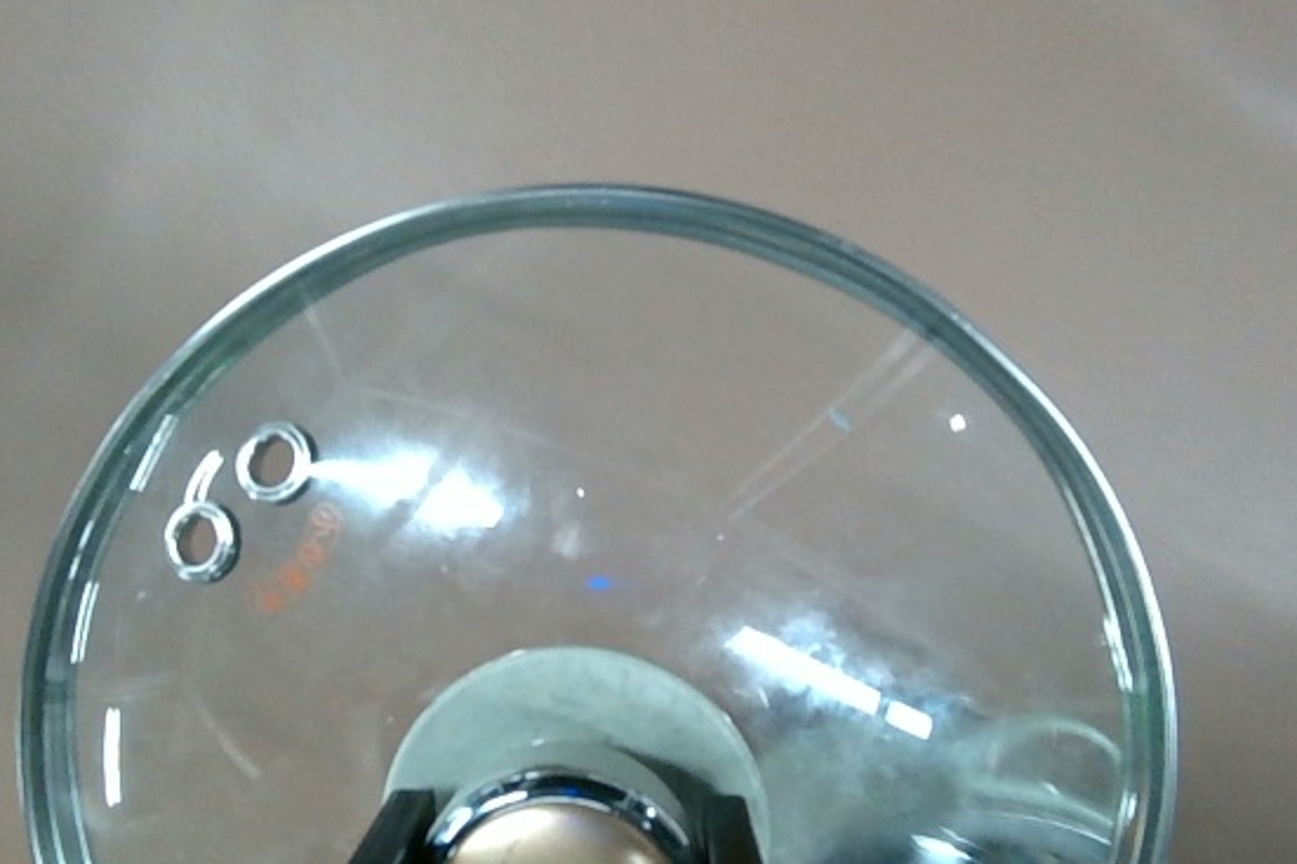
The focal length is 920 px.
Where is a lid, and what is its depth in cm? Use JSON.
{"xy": [714, 542], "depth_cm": 20.3}
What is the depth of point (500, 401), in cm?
19.7
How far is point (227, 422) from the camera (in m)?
0.18
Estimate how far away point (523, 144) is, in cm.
45.9
